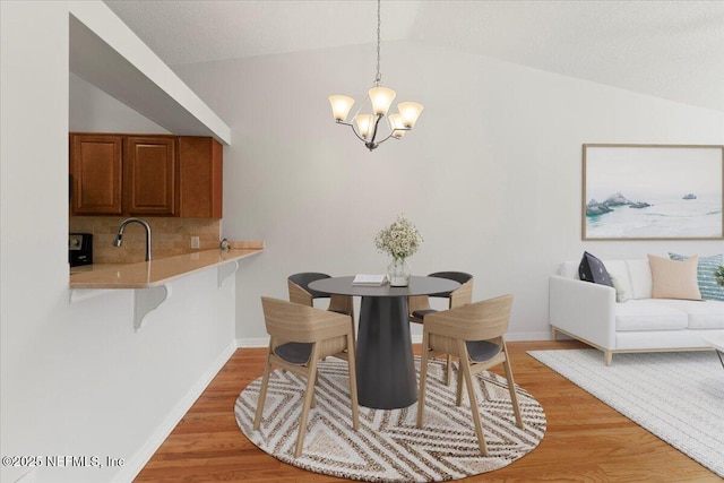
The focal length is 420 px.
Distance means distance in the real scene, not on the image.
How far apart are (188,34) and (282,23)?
32.3 inches

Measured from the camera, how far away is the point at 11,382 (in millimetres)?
1258

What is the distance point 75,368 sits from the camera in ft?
5.18

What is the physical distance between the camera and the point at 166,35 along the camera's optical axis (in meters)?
3.62

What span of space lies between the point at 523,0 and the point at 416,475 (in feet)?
11.8

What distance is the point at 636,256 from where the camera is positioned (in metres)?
4.67

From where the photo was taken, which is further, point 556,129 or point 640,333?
point 556,129

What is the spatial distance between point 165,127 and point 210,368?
2.08 metres

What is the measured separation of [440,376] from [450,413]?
681 mm

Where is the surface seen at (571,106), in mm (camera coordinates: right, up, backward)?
(2290, 1469, -4562)

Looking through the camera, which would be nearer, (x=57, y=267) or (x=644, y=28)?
(x=57, y=267)

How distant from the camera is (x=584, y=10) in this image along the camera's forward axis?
3475 mm

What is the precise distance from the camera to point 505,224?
4512 millimetres

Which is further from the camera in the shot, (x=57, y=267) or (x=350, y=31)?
(x=350, y=31)

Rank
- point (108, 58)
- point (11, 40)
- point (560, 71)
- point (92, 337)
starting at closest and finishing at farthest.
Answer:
point (11, 40) → point (92, 337) → point (108, 58) → point (560, 71)

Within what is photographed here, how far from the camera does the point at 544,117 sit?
454 centimetres

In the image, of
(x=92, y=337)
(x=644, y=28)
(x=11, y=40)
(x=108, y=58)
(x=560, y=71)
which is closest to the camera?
(x=11, y=40)

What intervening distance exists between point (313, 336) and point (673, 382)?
116 inches

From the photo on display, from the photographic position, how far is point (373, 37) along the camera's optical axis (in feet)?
14.0

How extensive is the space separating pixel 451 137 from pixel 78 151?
3605mm

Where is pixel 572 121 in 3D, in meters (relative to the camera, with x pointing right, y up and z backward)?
(2.31, 1.31, -4.57)

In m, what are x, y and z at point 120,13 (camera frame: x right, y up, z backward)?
(-1.85, 1.75, -3.20)

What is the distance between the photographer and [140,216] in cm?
400
